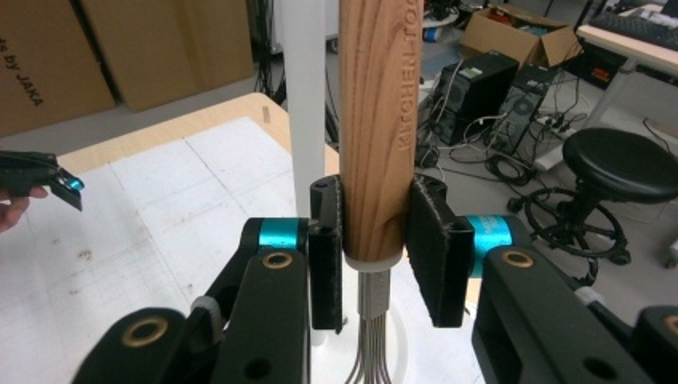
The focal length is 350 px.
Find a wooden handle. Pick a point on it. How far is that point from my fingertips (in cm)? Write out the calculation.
Where the fingertips would meet: pixel (366, 211), depth ~ 11.2 cm
Wooden handle: pixel (379, 23), depth ~ 8.2 cm
Ahead = object depth - fingertip depth = 8.2 - 11.2 = -3.0 cm
Right of the fingertips ~ 0.1 cm
Down from the fingertips ~ -4.6 cm
Distance = sqrt(ahead**2 + right**2 + down**2) = sqrt((-3.0)**2 + 0.1**2 + (-4.6)**2) = 5.5 cm
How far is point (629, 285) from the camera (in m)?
1.215
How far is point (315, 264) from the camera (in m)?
0.078
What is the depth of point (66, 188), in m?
0.372
